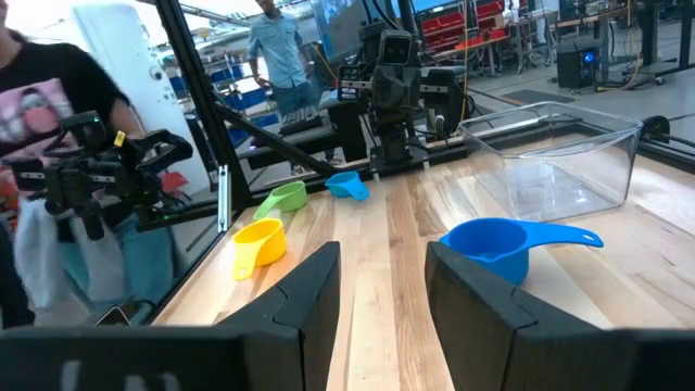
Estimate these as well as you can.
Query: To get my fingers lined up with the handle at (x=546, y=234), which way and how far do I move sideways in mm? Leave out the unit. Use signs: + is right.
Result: 172
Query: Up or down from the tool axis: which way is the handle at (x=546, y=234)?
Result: down
